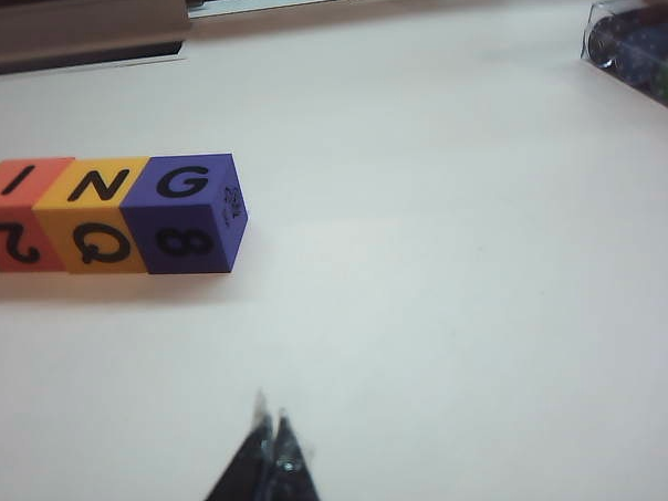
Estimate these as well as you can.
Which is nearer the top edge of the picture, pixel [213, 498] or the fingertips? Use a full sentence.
The fingertips are closer to the top edge than pixel [213, 498].
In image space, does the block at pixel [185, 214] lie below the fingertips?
No.
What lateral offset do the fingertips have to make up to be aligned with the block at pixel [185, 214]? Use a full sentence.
With respect to the gripper tips, the lateral displacement of the block at pixel [185, 214] is 68 mm to the left.
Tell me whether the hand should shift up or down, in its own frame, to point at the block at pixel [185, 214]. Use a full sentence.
In gripper coordinates, the vertical direction toward the block at pixel [185, 214] is down.
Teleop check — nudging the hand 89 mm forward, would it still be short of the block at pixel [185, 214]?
yes
